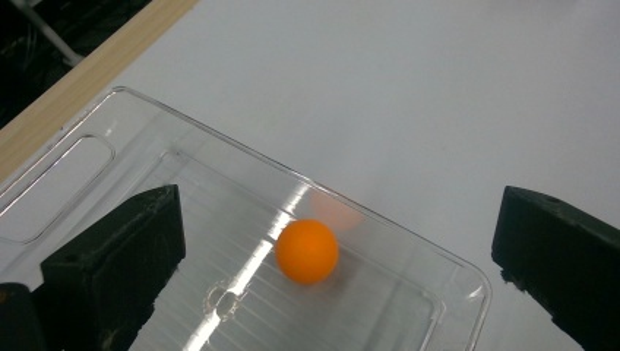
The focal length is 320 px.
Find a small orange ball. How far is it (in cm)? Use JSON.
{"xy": [306, 244], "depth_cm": 18.8}
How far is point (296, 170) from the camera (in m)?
0.262
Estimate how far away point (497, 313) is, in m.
0.197
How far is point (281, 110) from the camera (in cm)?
29.3
